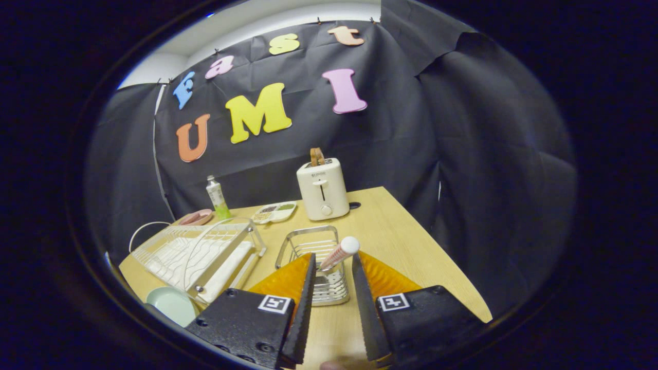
[request] Relative to the bench near (411, 246), how far back does the point at (264, 152) sit? Tell me briefly.
[reply] About 47 centimeters.
[request] How far is the cream toaster near (323, 189) from me, looking through this camera? Answer in a sentence.
[reply] It's about 42 centimeters away.
[request] What's the 3D distance the cream toaster near (323, 189) to the bench near (411, 246)? Tell me briefly.
[reply] Best guess: 26 centimeters.
[request] closest to cam between the point at (438, 179) and the point at (308, 237)? Answer in a sentence.
[reply] I'd say the point at (308, 237).
